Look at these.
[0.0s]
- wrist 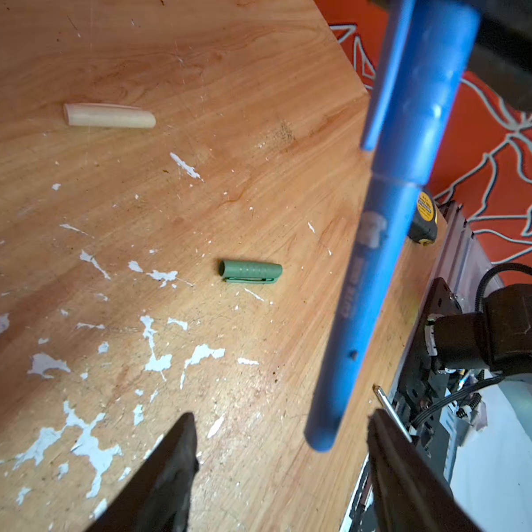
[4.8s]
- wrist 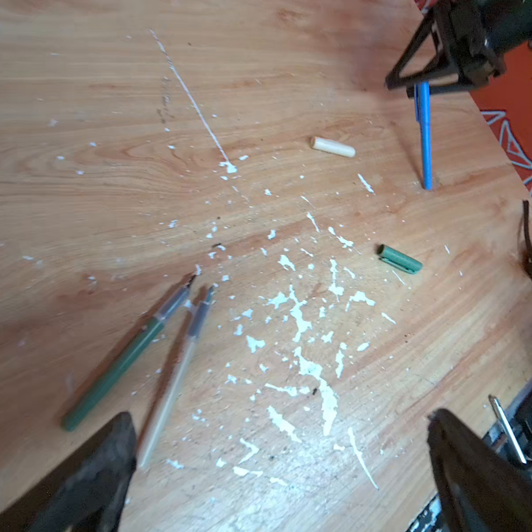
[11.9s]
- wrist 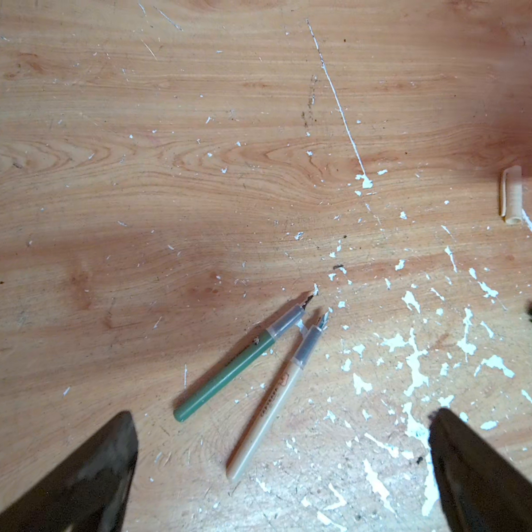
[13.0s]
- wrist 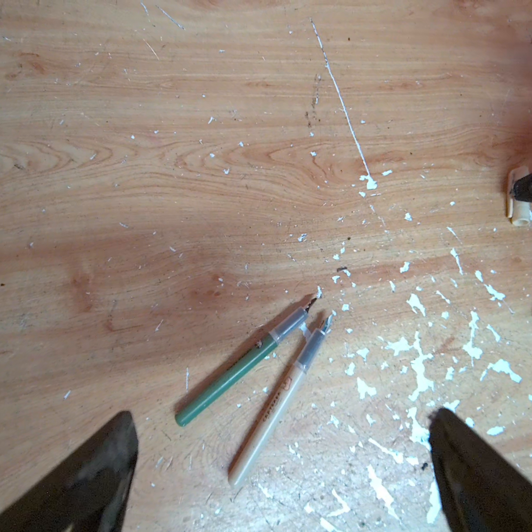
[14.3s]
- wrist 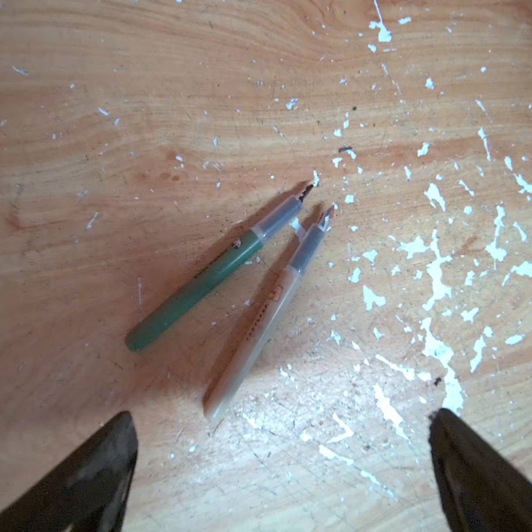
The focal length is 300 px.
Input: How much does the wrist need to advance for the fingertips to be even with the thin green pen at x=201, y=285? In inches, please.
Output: 2.7
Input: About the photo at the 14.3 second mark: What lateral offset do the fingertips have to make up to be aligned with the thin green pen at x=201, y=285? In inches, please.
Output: left 1.5
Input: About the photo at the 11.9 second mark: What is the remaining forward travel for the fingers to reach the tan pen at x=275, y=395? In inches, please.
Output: 3.4
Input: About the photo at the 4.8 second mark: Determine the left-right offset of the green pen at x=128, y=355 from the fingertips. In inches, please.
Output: left 4.1
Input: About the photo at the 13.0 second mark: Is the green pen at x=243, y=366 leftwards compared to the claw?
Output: Yes
